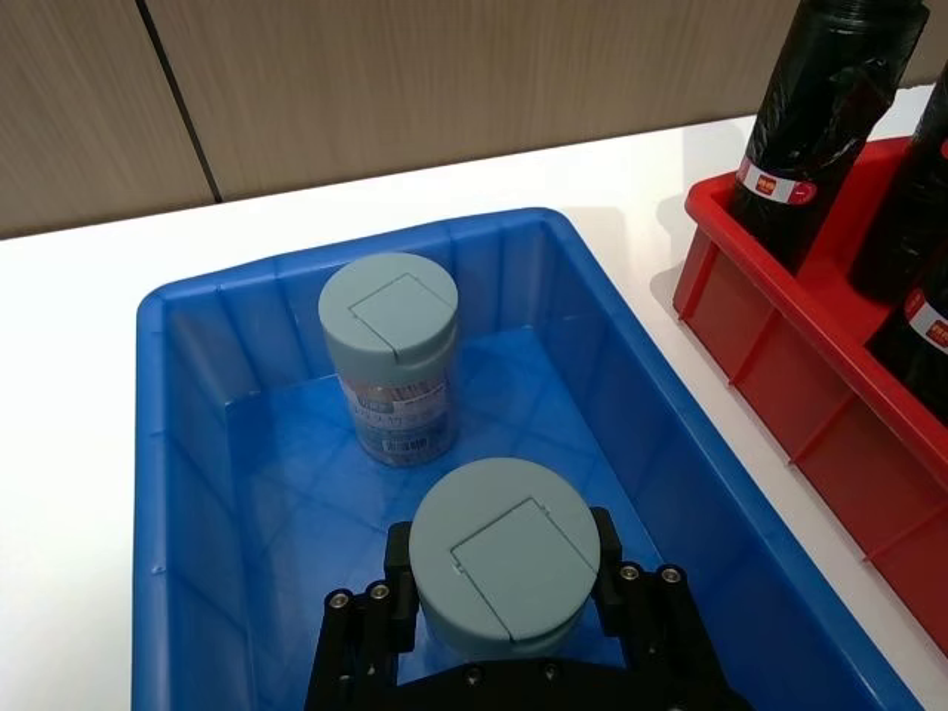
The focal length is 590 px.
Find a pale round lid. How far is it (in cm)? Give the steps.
Pixel: (505, 536)
Edges: (410, 560), (599, 543)
Size in the image = sqrt((599 - 410)**2 + (560 - 543)**2) = 190 px
Actual size ~ 5.0 cm
Depth = focal length * actual size / size in the image = 590 * 5.0 / 190 = 15.5 cm
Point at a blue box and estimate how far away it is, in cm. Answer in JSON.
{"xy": [264, 511], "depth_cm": 23.4}
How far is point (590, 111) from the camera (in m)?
0.421
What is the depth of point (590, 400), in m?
0.254
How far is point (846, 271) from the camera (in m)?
0.330
